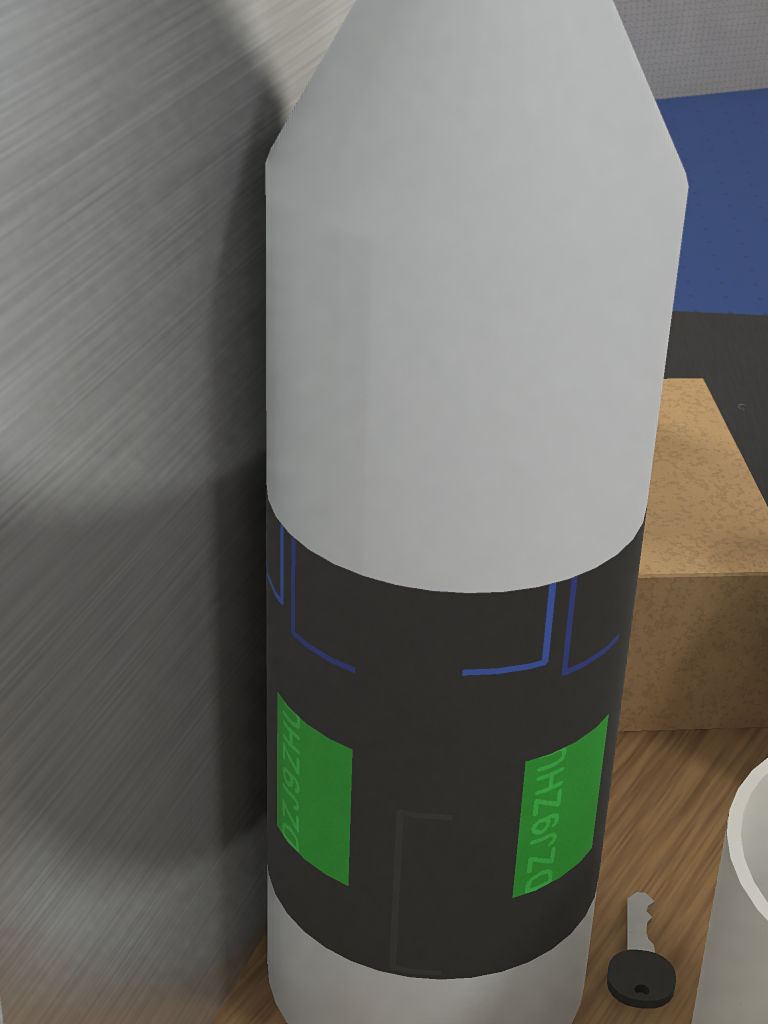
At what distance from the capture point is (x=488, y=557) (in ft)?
1.224

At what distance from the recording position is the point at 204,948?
1.502ft

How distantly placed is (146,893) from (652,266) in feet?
0.600

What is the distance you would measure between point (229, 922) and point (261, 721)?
2.21 inches

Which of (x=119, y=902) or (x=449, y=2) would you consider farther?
(x=119, y=902)

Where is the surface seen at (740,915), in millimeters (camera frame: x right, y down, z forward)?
(75, 85, 378)

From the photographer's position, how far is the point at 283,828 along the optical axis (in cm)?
44.3

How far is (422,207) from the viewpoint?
0.337 metres

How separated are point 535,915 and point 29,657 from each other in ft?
0.538

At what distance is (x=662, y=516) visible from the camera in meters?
0.582

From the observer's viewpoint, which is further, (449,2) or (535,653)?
(535,653)

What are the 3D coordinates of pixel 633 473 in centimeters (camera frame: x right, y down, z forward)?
(5.4, -0.8, 38.4)

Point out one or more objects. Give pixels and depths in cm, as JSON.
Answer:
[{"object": "key", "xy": [640, 962], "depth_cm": 49.5}]

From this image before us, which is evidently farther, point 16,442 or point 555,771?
point 555,771

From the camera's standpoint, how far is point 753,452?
2.449 feet

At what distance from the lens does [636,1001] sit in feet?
1.588

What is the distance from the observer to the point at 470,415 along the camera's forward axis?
355mm

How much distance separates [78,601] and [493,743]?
0.106m
